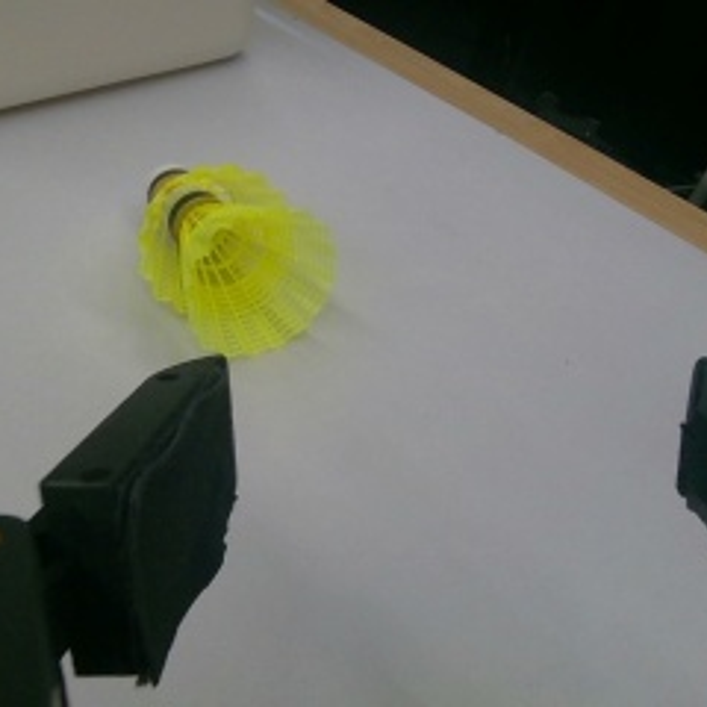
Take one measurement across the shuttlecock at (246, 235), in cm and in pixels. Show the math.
Actual size ≈ 6.4 cm
Endpoints: (182, 316), (282, 192)
Apparent size = √((282 − 182)² + (316 − 192)²) = 159 px
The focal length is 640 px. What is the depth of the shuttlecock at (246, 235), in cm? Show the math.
Distance from the camera = focal length × actual size / apparent size = 640 × 6.4 / 159 = 25.8 cm
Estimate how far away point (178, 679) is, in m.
0.177
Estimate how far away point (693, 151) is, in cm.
161.0
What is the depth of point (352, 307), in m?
0.296
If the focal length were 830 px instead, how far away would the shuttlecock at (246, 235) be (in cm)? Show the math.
Distance from the camera = focal length × actual size / apparent size = 830 × 6.4 / 159 = 33.4 cm
